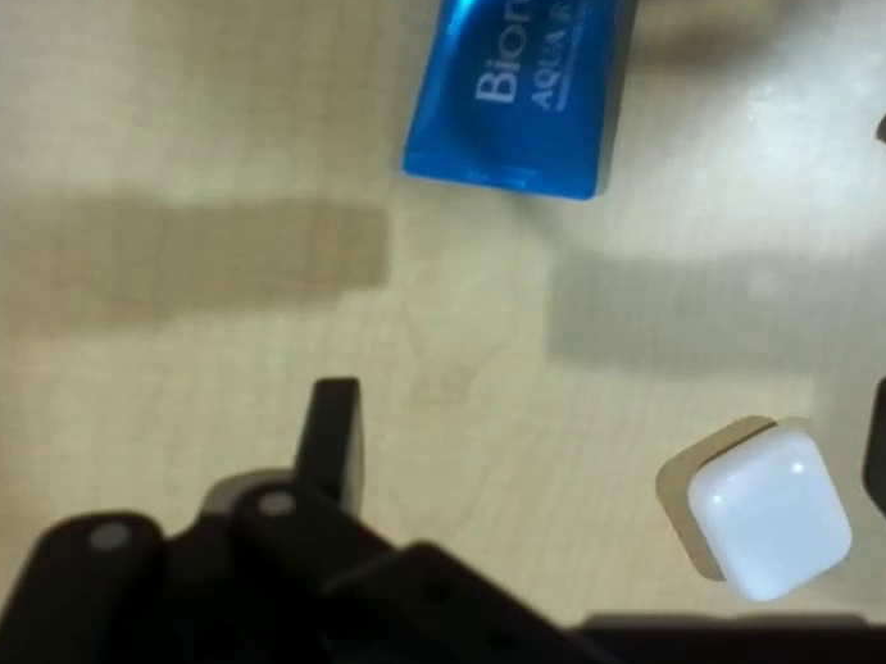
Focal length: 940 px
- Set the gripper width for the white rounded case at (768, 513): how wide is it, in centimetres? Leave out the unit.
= 4.3
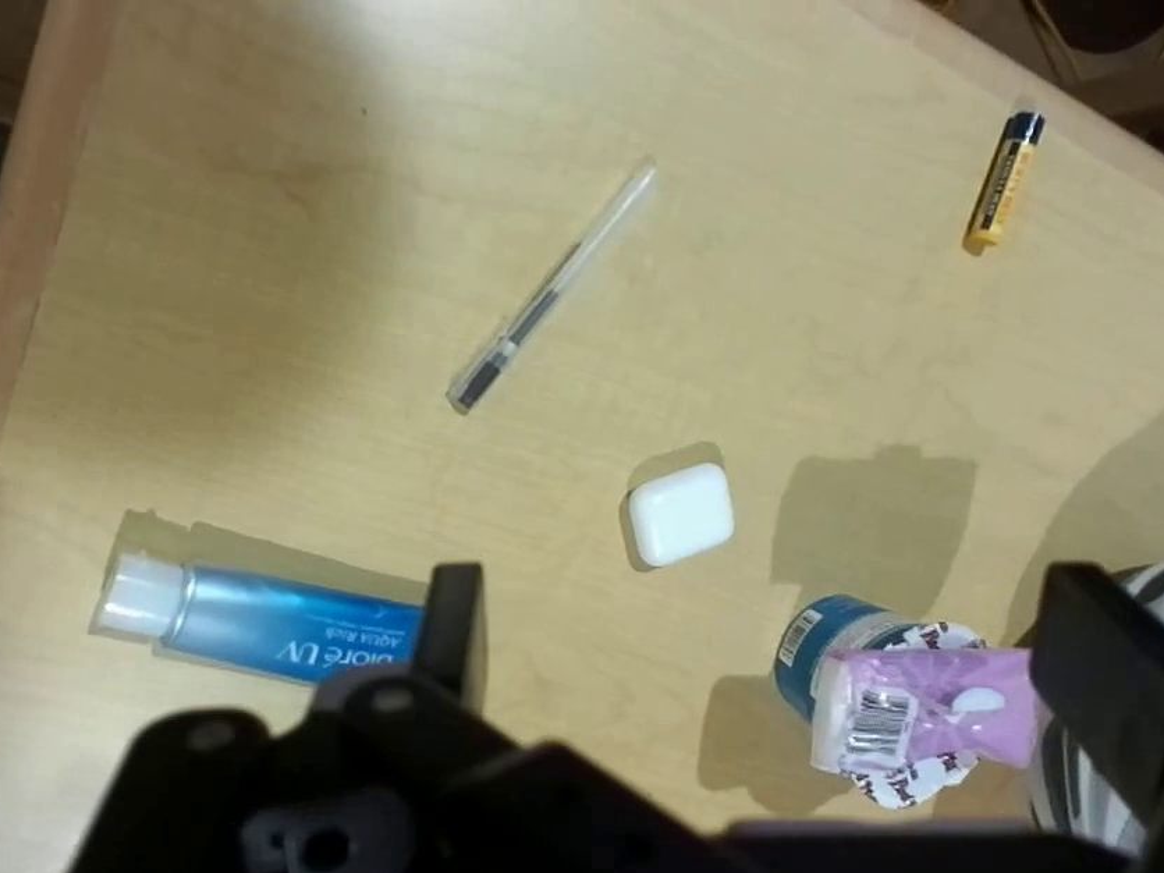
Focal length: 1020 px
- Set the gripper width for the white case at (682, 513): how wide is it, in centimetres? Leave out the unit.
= 5.5
